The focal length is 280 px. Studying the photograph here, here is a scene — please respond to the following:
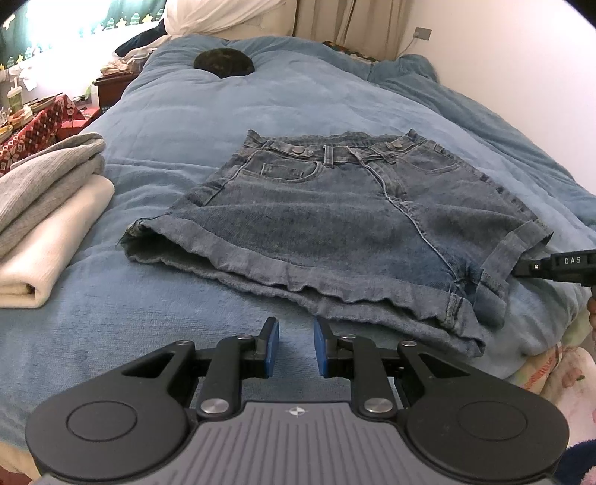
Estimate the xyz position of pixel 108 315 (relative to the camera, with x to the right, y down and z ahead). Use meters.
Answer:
(-0.131, 0.039, 0.156)

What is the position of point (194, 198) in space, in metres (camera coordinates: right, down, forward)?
(-0.115, -0.066, 0.283)

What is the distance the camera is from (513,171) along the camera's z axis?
55.4 cm

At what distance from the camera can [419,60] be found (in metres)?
1.34

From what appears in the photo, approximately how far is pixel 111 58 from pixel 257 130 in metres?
2.11

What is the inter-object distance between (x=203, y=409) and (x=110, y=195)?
0.981ft

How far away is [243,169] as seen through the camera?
1.182 feet

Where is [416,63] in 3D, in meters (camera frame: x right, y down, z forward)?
(0.738, -1.237, 1.344)

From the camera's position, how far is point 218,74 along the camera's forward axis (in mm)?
1009

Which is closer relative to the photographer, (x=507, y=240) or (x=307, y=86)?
(x=507, y=240)

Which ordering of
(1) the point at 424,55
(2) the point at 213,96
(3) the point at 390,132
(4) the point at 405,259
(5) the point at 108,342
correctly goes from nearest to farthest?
(5) the point at 108,342, (4) the point at 405,259, (3) the point at 390,132, (2) the point at 213,96, (1) the point at 424,55

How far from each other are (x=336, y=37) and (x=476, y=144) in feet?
5.51

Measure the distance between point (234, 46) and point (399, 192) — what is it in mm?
1538

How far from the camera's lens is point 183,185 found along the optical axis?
0.31m

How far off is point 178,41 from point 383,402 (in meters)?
1.89

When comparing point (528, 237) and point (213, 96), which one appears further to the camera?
point (213, 96)

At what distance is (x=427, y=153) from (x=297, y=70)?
2.460 ft

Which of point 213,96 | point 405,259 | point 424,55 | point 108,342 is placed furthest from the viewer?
point 424,55

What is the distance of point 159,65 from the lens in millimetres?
1054

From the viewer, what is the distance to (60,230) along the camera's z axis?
179 mm

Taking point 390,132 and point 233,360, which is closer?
point 233,360

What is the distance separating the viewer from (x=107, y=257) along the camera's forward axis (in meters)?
0.19

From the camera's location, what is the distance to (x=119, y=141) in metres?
0.39
